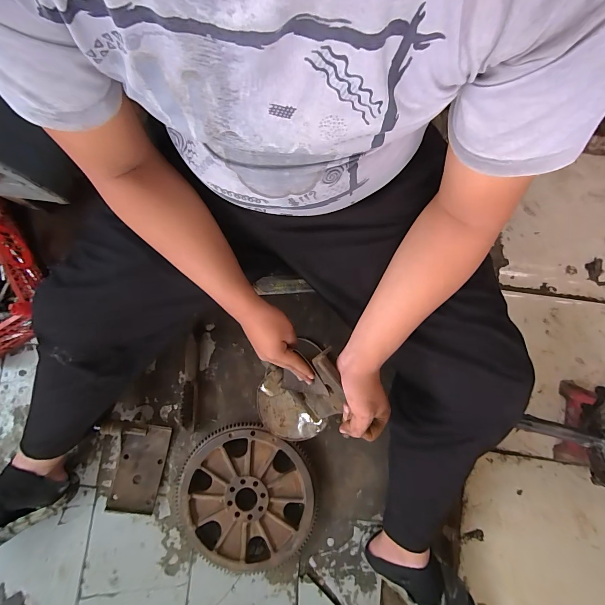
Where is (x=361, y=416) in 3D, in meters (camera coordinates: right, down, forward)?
(0.079, 0.153, 0.429)

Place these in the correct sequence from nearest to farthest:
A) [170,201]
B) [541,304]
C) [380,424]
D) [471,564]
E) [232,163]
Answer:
[232,163], [170,201], [380,424], [471,564], [541,304]

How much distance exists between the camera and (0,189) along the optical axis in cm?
60.2

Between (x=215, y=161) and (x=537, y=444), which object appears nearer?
(x=215, y=161)

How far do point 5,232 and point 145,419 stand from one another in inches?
21.54

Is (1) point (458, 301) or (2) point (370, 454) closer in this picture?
(1) point (458, 301)

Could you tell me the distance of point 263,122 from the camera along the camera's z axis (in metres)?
0.283

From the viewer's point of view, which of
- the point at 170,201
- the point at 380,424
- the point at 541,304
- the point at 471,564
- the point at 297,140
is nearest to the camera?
the point at 297,140

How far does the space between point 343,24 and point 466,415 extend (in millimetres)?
500

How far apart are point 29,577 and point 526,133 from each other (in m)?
1.177

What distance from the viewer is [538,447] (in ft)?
2.447

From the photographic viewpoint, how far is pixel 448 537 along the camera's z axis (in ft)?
2.351

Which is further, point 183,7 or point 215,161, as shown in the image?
point 215,161

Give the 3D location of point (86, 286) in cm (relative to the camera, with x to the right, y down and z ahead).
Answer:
(-34.9, -2.6, 51.5)

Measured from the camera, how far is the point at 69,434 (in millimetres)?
665

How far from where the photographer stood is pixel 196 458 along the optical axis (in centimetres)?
71.8

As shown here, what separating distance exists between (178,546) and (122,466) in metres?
0.223

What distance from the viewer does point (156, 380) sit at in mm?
787

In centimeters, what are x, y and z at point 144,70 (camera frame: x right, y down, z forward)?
(-12.2, -17.9, 24.6)

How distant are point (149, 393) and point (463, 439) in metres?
0.688

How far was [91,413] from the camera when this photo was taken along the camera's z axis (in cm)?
66.8

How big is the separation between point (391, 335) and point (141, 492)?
678 millimetres

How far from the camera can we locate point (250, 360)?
786 millimetres
